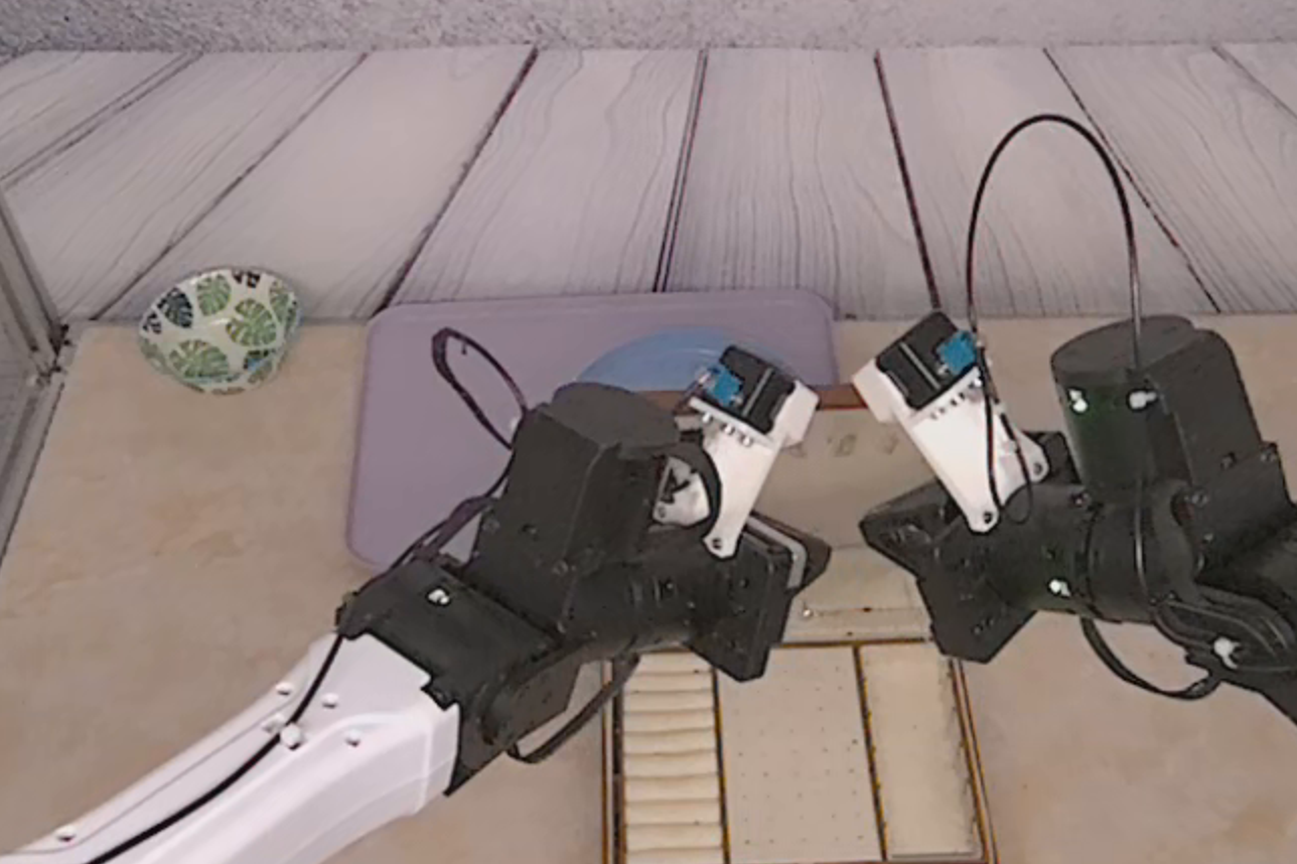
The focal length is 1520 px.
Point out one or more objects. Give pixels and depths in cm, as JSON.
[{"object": "green leaf pattern bowl", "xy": [218, 327], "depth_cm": 121.8}]
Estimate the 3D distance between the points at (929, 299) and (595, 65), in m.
0.351
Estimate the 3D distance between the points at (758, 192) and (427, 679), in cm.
68.1
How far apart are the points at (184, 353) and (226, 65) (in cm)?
23.8
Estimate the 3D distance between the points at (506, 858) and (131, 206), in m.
0.594
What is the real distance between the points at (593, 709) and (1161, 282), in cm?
72.6
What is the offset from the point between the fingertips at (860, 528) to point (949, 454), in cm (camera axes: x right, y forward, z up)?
2.7, -9.6, 3.9
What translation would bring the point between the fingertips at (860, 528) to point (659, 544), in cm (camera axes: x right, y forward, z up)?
-10.0, -9.7, -0.1
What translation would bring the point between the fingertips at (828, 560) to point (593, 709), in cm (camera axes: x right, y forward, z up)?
-11.9, -7.3, -6.5
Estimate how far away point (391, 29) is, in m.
1.069
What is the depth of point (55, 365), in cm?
124.3
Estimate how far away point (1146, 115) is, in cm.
112.3
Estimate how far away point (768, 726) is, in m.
0.931
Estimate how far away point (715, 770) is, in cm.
91.1
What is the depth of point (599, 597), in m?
0.661
